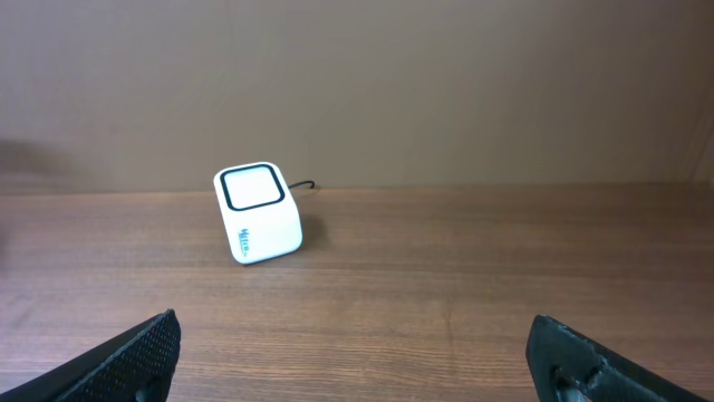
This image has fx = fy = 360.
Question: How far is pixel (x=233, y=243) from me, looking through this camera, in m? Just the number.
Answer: 0.430

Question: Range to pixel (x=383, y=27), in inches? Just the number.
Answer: 20.4

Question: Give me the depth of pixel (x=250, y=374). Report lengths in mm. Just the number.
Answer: 305

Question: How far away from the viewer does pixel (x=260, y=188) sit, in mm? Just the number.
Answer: 476

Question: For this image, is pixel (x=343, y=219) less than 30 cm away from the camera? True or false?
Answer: False

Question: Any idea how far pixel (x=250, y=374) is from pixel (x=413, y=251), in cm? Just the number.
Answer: 23.6

